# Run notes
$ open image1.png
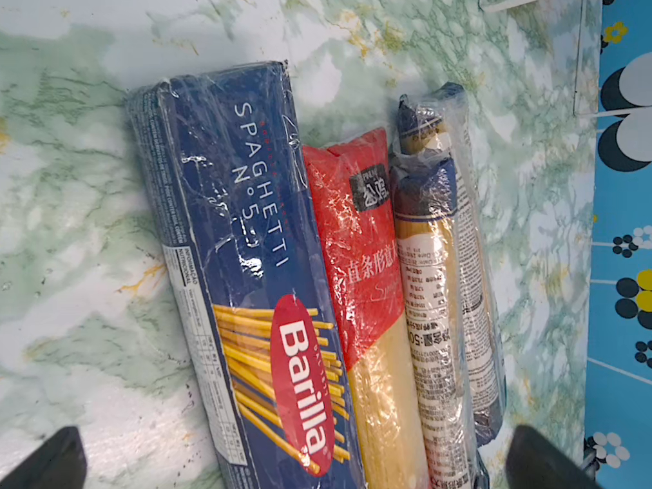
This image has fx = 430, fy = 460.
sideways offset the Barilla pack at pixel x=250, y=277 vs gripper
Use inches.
left by 0.6
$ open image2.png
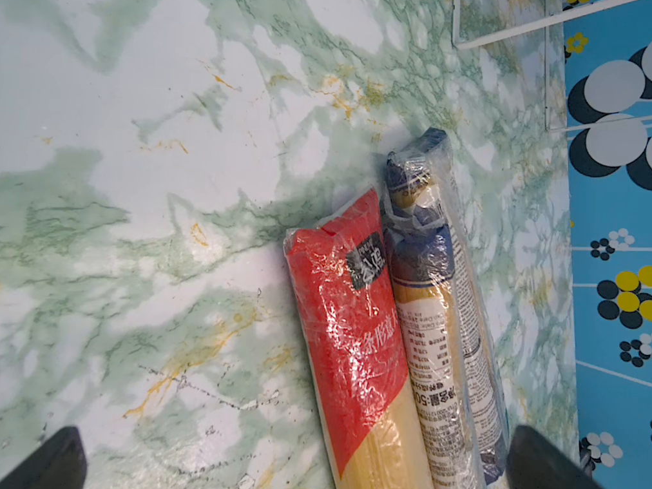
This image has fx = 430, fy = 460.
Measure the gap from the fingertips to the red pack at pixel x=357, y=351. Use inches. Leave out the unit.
5.7
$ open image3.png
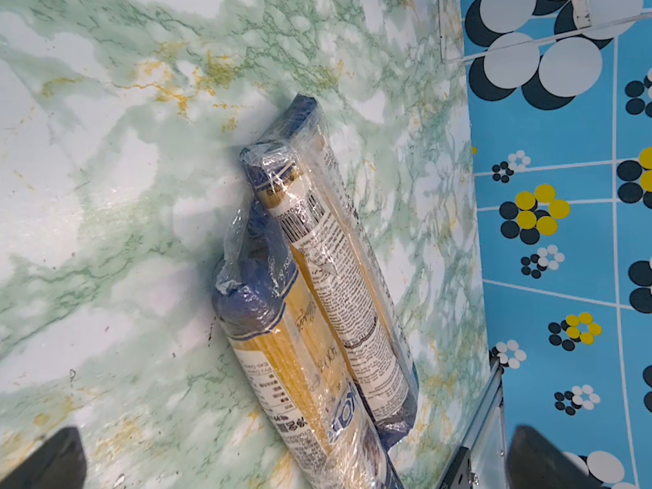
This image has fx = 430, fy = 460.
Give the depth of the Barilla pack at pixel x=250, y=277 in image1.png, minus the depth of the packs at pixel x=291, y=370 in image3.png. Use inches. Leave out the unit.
-2.0
